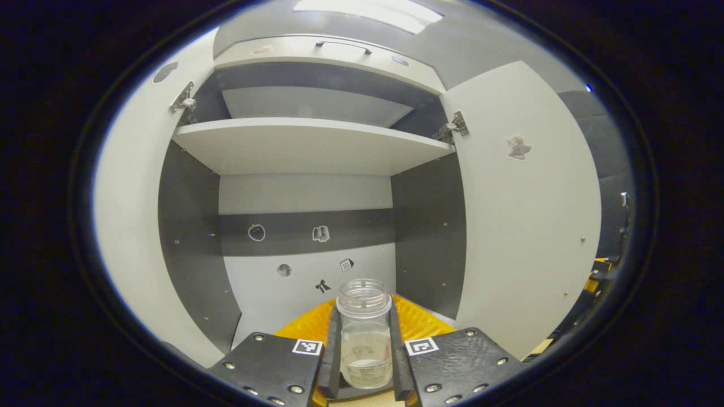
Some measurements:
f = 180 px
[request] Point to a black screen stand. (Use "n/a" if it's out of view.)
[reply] n/a
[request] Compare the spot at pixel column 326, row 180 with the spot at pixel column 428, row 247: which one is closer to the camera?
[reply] the spot at pixel column 428, row 247
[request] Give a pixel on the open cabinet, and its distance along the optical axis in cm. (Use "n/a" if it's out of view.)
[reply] column 307, row 147, 29.6cm
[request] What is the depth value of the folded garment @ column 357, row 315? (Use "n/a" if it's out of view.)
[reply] n/a
